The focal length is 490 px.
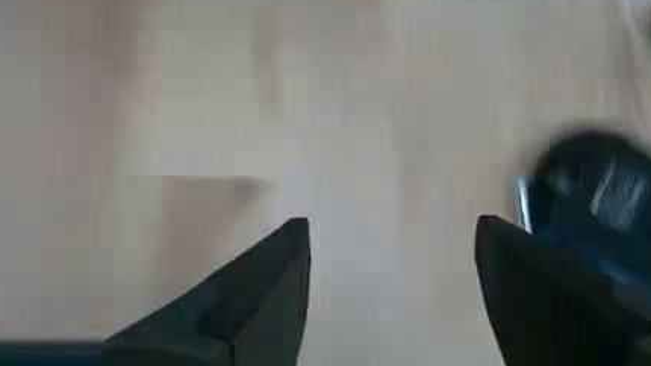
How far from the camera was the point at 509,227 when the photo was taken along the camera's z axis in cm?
9.5

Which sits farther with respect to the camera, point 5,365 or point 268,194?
point 268,194

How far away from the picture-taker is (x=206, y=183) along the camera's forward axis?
6.15 inches

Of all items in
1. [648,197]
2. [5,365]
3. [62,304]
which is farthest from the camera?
[648,197]

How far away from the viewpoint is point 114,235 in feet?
0.481

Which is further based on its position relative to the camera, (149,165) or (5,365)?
(149,165)

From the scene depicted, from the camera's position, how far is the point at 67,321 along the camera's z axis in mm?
139

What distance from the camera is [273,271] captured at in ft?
0.251

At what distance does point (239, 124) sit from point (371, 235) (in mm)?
57

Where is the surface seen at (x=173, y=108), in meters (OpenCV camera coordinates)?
(-0.049, -0.024, 0.160)

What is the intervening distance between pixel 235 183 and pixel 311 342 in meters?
0.054

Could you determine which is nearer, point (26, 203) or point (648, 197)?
point (26, 203)

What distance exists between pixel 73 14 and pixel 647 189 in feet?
0.680

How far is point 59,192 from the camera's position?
146mm

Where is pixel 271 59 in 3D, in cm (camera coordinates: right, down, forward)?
(-1.9, -4.4, 17.2)

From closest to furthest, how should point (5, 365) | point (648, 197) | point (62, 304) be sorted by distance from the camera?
point (5, 365) < point (62, 304) < point (648, 197)

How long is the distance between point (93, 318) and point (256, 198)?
5.6cm

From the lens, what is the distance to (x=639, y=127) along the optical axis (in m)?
0.205

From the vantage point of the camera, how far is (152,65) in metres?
0.162

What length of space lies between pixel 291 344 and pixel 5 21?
140 millimetres

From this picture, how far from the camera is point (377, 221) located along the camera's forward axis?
16.6 centimetres

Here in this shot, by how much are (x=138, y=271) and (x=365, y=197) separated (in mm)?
74

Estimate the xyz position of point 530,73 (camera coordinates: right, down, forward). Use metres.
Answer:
(0.086, -0.046, 0.198)
